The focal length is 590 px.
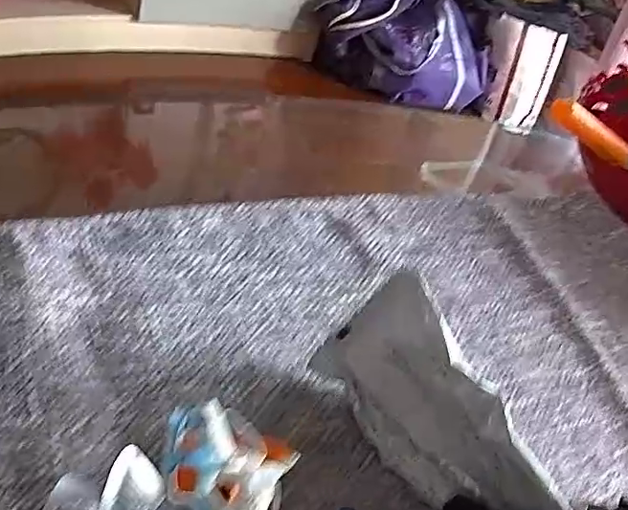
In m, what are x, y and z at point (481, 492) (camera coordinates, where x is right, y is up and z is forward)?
(0.068, -0.087, 0.209)

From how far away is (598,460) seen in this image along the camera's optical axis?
274 millimetres

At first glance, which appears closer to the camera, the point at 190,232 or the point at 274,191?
the point at 190,232

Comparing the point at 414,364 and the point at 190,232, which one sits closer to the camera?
the point at 414,364

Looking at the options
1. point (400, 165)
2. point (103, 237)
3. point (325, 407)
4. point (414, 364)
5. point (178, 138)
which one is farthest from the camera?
point (400, 165)

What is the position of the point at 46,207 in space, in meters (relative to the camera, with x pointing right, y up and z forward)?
(-0.136, 0.029, 0.283)

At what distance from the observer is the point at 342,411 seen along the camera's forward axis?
0.242 meters

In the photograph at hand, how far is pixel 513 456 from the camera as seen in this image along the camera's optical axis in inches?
7.63

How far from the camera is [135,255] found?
0.271m

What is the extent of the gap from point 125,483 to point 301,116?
1.127 ft

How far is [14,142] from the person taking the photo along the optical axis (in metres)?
0.320

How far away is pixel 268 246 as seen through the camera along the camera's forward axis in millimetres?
305

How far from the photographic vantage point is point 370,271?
31.7cm

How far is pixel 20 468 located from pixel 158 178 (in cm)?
19.2

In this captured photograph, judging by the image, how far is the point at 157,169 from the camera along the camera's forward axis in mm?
333

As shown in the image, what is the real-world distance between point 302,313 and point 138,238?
88mm

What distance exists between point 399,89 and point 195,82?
1.692ft

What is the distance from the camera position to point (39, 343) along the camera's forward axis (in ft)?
0.710

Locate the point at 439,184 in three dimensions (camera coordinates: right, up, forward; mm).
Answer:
(92, 53, 421)

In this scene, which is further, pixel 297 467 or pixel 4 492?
pixel 297 467

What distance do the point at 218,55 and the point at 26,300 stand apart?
4.424ft

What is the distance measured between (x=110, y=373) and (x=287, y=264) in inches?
4.42

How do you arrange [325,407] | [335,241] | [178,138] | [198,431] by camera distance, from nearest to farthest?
[198,431]
[325,407]
[335,241]
[178,138]
